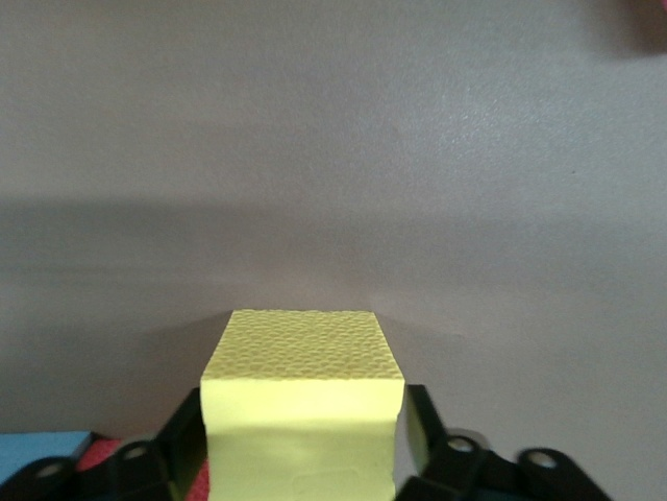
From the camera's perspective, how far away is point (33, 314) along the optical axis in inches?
6.53

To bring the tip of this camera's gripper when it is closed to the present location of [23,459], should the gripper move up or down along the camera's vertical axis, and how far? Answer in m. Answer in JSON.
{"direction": "down", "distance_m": 0.029}

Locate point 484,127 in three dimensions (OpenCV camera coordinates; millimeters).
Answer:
(61, -51, 166)

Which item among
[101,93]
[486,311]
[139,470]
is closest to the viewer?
[139,470]

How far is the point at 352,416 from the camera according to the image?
0.116 m

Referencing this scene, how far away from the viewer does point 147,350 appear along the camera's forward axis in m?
0.172

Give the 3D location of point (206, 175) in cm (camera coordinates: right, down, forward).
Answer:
(-5.1, -3.0, 16.0)

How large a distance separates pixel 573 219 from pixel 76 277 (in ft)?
0.698

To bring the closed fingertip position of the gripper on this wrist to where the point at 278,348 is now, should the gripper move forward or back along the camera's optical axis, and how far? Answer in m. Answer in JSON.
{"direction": "back", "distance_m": 0.031}

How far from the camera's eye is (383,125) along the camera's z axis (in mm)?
162

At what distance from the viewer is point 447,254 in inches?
6.88

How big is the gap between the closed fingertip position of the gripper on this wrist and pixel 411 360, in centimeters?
5.0

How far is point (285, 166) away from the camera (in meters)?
0.162

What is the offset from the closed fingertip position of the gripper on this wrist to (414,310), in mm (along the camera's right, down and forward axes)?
(45, -34, 15)

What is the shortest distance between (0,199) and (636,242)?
269mm

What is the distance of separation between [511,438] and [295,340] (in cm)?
12.9

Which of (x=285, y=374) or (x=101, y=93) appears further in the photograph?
(x=101, y=93)

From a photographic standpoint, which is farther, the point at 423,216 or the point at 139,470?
the point at 423,216

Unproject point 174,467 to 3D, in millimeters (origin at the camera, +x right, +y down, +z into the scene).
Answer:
(-47, 63, 117)

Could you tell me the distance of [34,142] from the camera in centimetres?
15.4

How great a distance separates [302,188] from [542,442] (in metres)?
0.169

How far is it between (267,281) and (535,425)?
0.482 feet

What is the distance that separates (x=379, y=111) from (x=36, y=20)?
13.1cm

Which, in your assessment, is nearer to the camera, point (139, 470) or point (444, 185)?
point (139, 470)

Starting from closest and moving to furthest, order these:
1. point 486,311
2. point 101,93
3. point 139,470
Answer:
point 139,470, point 101,93, point 486,311

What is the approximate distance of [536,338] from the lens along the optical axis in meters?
0.186

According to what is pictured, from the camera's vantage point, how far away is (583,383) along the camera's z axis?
0.192 m
